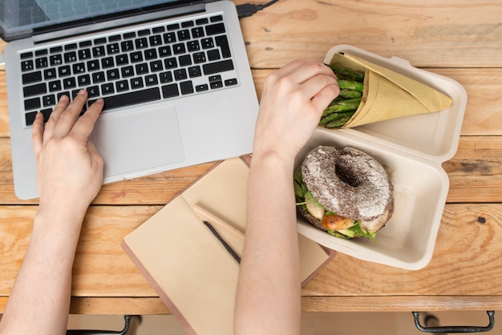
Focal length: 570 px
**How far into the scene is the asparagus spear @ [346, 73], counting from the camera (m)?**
0.714 metres

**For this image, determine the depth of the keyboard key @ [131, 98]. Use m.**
0.738 metres

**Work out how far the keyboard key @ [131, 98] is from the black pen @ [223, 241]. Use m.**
0.219 metres

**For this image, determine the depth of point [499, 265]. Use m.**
0.699 metres

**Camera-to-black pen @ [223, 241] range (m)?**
0.706 metres

